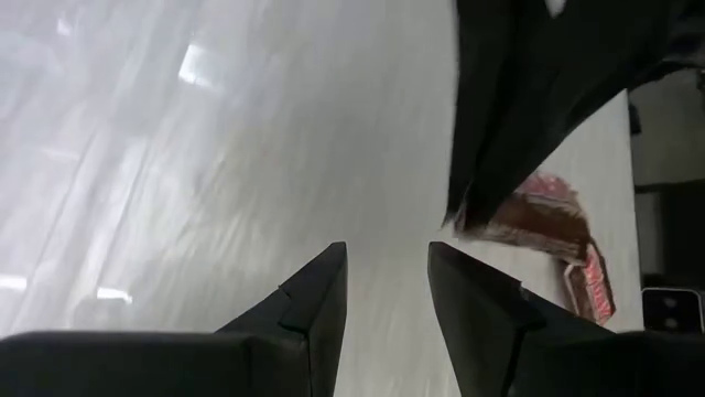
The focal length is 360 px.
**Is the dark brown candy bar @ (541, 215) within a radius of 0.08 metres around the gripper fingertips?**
yes

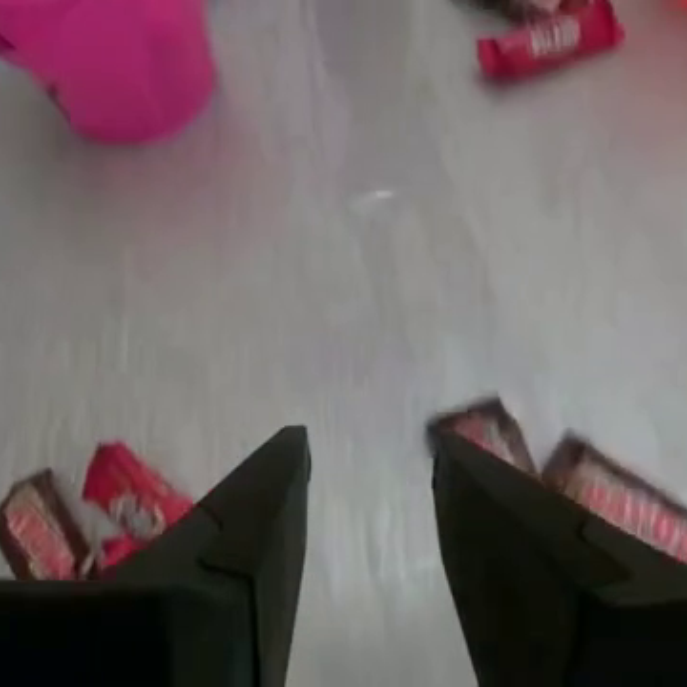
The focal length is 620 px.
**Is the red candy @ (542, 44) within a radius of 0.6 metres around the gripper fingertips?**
yes

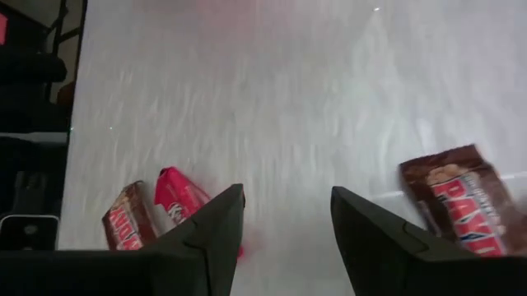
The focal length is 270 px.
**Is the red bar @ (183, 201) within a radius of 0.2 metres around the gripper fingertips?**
yes

